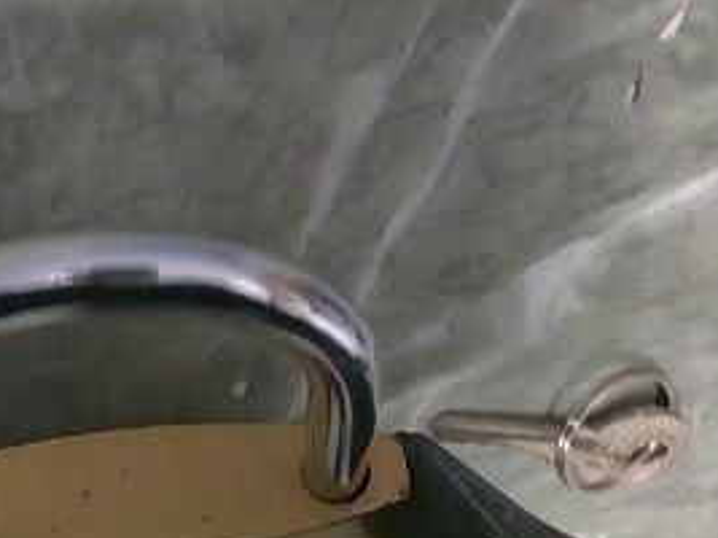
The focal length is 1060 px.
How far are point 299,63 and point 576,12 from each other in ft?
0.113

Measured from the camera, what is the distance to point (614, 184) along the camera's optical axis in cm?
15.2

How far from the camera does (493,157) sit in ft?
0.471

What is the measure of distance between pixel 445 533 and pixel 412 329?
47mm

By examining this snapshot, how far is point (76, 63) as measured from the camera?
0.395ft

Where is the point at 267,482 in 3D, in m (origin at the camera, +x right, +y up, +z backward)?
(-0.011, -0.026, -0.129)

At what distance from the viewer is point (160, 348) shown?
14.7cm

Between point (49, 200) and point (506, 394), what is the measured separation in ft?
0.259

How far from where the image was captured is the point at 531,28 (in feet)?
0.441

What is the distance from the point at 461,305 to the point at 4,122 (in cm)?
7.0

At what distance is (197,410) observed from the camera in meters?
0.155

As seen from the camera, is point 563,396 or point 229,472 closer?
point 229,472

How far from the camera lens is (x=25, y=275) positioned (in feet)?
0.304

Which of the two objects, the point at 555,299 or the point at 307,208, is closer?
the point at 307,208

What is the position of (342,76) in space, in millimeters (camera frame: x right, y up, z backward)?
(-2, 23, -131)

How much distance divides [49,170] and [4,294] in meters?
0.037

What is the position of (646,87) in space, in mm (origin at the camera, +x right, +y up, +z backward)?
(36, 23, -144)

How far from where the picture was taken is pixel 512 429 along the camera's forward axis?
174mm

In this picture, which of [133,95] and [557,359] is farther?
[557,359]

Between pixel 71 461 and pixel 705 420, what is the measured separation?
0.109m

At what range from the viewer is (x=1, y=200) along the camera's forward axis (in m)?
0.127
